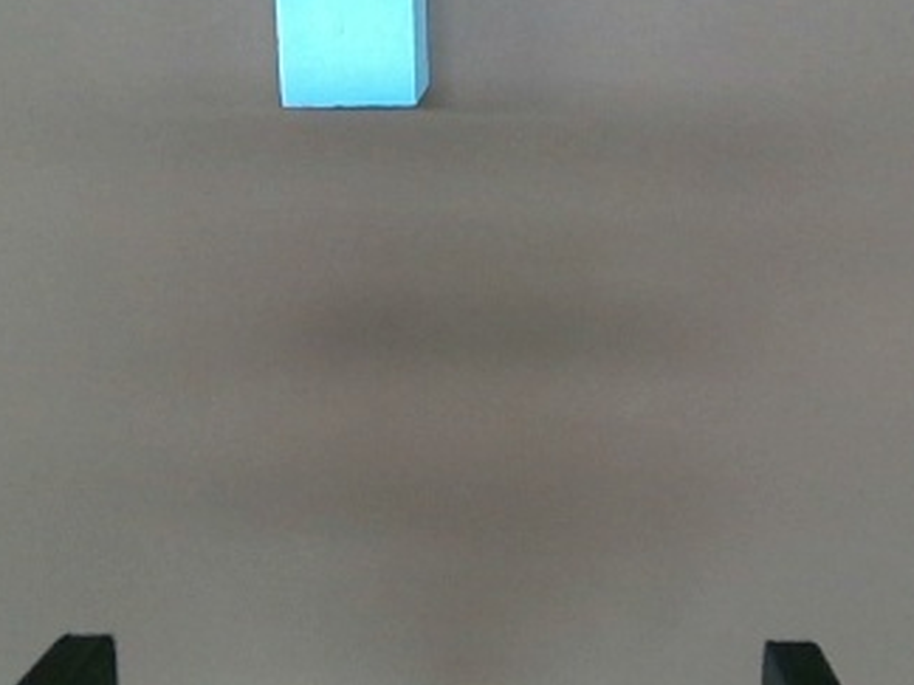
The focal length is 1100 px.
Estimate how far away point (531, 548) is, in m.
0.620
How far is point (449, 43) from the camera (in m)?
0.529
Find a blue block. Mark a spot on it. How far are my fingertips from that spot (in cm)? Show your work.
Where the fingertips would meet: pixel (445, 662), depth ~ 16.4 cm
Blue block: pixel (351, 12), depth ~ 47.1 cm
Ahead = object depth - fingertip depth = 47.1 - 16.4 = 30.7 cm
Right of the fingertips ~ -6.0 cm
Down from the fingertips ~ -16.4 cm
Straight-line distance = sqrt(ahead**2 + right**2 + down**2) = sqrt(30.7**2 + (-6.0)**2 + (-16.4)**2) = 35.3 cm
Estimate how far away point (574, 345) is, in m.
0.579
